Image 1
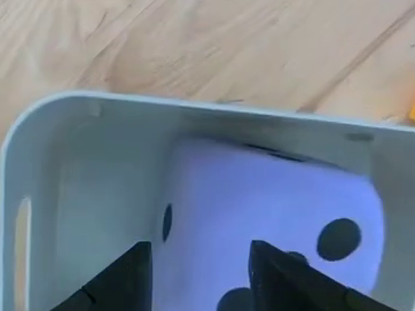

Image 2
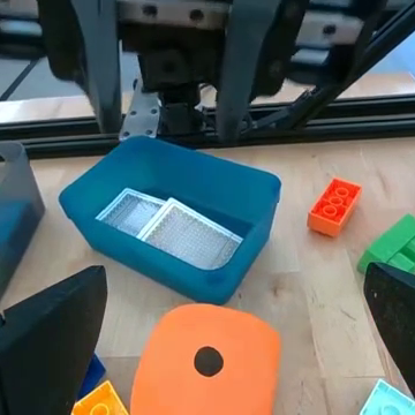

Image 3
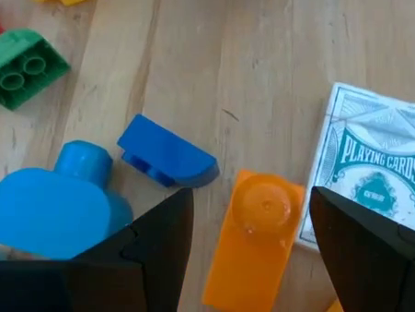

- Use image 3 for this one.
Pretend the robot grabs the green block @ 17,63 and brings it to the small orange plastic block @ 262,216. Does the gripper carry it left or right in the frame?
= right
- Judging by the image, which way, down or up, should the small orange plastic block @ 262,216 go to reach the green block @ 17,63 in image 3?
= up
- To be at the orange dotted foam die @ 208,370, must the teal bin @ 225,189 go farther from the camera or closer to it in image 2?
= closer
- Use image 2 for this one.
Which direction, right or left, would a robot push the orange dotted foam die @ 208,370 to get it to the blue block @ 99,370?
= left
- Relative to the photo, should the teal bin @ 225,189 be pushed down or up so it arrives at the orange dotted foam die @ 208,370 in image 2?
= down
